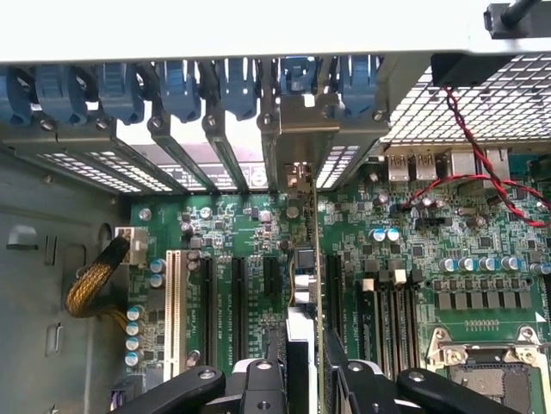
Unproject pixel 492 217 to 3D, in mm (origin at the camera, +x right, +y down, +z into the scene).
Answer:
(147, 5, 228)

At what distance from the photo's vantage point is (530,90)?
0.139m

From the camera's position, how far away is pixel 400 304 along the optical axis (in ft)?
0.711

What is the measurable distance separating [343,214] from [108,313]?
0.162 metres

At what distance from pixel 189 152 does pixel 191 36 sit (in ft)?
0.226

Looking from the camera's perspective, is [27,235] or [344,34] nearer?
[344,34]

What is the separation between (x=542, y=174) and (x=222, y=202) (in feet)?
0.716

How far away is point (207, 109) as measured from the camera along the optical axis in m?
0.124

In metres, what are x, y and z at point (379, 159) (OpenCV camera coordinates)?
(0.065, -0.032, 0.209)

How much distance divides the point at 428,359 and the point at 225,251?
14.8 centimetres

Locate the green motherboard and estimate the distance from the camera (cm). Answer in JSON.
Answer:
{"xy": [405, 259], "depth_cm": 22.4}

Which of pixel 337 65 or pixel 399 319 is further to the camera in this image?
pixel 399 319

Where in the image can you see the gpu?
(303, 285)

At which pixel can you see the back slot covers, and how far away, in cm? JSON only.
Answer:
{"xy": [215, 129], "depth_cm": 12.6}

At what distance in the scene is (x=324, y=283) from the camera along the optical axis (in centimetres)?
22.0

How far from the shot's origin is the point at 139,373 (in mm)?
213

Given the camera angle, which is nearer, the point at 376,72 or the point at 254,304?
the point at 376,72

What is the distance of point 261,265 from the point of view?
0.225m

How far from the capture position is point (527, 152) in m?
0.218

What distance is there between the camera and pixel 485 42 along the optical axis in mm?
84
